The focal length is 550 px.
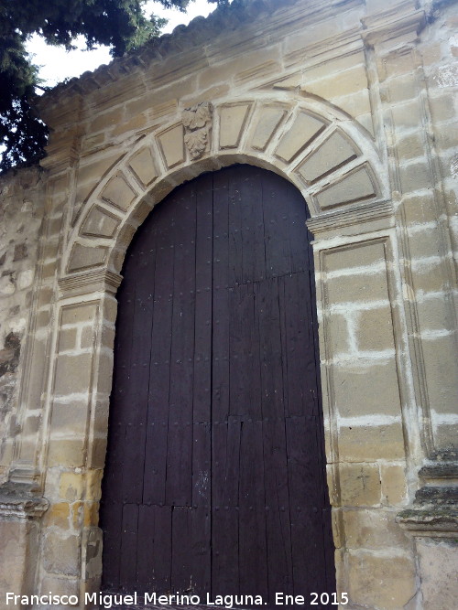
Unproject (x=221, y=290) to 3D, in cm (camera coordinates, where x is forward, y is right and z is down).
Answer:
(393, -6, -10)

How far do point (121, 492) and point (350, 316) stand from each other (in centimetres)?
201

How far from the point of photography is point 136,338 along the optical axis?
4.16m

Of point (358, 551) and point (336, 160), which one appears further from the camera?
point (336, 160)

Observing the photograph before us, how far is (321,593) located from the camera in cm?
305

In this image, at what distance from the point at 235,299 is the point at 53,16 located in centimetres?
261

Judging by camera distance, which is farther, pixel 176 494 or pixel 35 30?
pixel 35 30

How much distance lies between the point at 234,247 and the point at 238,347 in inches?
29.6

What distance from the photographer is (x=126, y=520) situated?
3.75 meters

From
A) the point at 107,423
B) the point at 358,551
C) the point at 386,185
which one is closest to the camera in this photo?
the point at 358,551

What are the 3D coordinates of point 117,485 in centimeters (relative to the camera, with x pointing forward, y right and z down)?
(387, -78, 126)

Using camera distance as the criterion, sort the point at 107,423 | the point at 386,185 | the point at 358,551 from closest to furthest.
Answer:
the point at 358,551
the point at 386,185
the point at 107,423

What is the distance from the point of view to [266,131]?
394 centimetres

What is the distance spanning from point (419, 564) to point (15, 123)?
197 inches

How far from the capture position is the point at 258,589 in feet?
10.5

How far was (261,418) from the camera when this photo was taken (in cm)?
349

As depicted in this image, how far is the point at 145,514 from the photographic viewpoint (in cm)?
371

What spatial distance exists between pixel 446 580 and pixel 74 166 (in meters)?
4.08

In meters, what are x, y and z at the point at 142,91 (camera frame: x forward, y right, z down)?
(4.63, -0.73, -1.79)

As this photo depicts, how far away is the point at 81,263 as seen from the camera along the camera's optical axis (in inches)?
174

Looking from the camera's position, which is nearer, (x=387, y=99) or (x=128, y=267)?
(x=387, y=99)

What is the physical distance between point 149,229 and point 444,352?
8.26ft

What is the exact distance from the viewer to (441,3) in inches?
138
